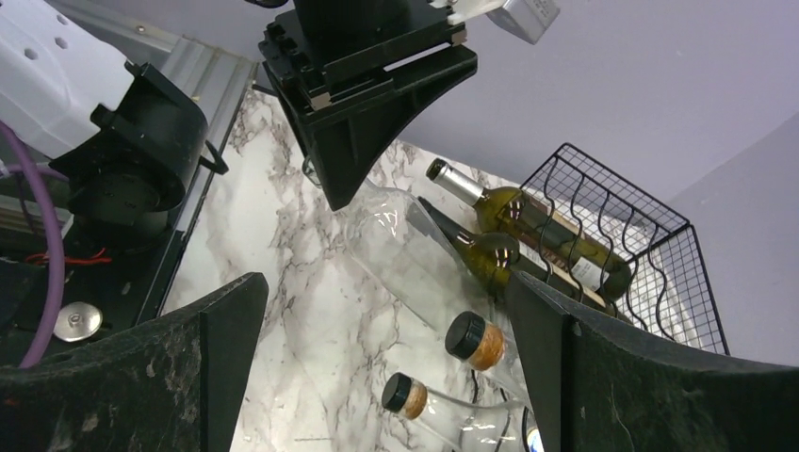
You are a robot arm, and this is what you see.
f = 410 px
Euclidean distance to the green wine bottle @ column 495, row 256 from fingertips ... 293 mm.
